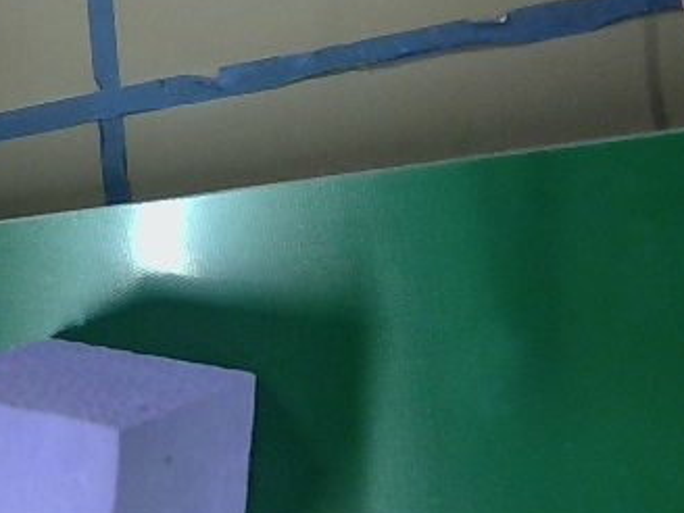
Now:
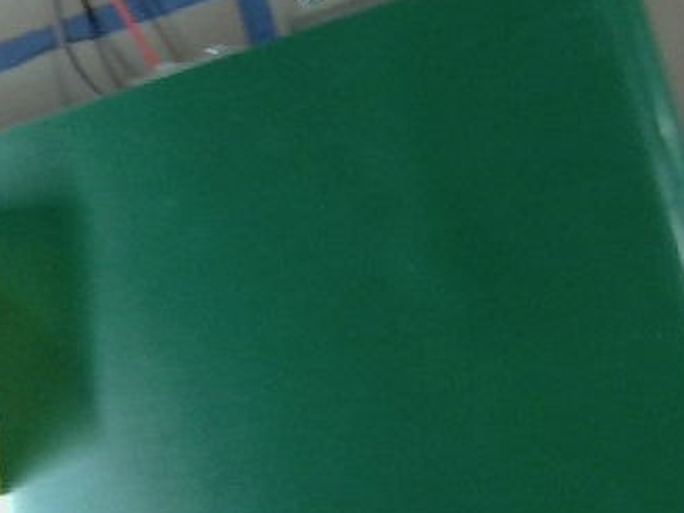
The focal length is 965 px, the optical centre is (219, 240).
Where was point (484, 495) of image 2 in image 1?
out of view
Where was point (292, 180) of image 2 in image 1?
out of view
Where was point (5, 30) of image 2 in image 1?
out of view
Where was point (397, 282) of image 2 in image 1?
out of view
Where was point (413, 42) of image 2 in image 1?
out of view
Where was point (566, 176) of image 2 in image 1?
out of view
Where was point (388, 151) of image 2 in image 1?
out of view
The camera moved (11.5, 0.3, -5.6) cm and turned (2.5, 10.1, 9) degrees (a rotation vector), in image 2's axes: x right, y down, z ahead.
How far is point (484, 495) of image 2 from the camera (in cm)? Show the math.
Match in image 1: out of view, so can't triangulate
Depth ≈ 22.8 cm
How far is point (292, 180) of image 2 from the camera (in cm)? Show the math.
Match in image 1: out of view, so can't triangulate
Depth ≈ 23.9 cm
